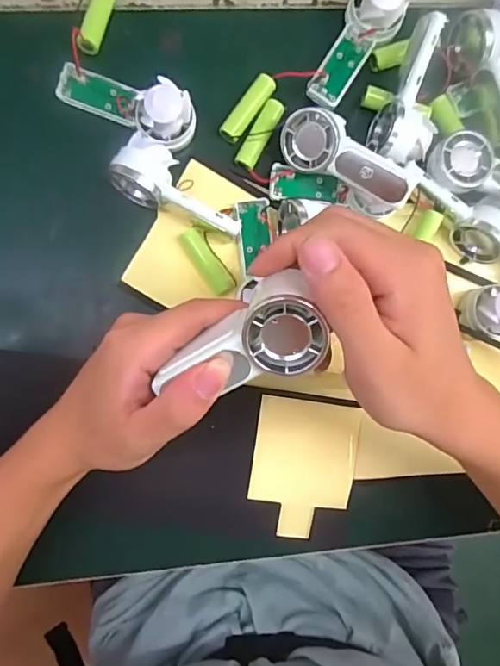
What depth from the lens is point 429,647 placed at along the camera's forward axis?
443 millimetres

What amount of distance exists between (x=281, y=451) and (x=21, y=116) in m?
0.298

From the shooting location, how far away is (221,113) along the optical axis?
14.38 inches

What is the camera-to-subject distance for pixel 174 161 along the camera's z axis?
34.5 cm

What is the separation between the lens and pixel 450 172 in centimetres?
35.3

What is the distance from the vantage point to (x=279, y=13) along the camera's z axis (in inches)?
14.85

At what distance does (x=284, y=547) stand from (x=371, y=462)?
9.5 cm

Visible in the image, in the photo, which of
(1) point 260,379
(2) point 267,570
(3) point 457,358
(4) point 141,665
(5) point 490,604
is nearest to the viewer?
(3) point 457,358

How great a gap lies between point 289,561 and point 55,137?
412 mm

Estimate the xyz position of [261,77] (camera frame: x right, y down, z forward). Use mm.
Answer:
(8, -178, 361)

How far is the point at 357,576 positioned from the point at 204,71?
44.4 centimetres

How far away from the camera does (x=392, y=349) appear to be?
21.9 cm

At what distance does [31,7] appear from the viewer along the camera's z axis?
1.169 ft

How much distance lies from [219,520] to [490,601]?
1110 millimetres

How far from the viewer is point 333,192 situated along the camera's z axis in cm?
36.7

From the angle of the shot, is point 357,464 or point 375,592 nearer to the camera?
point 357,464

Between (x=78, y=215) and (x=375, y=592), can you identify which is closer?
(x=78, y=215)

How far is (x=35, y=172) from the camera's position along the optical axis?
1.160 feet

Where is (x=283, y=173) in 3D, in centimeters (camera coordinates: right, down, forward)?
(2.3, -11.1, 35.8)

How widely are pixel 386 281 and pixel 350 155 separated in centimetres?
14.2

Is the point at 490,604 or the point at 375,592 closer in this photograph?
the point at 375,592

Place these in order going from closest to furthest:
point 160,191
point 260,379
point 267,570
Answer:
point 160,191
point 260,379
point 267,570

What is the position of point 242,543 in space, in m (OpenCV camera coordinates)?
(-0.006, 0.162, 0.382)
